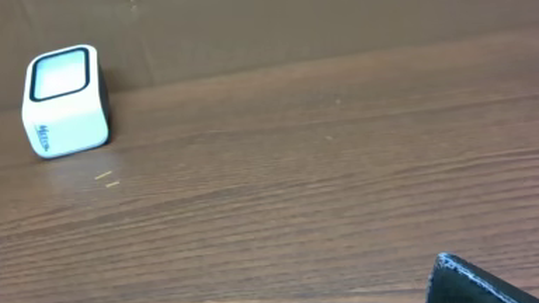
scanner position in the image:
(x=65, y=101)
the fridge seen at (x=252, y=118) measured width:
Not in this picture.
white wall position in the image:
Not in frame.
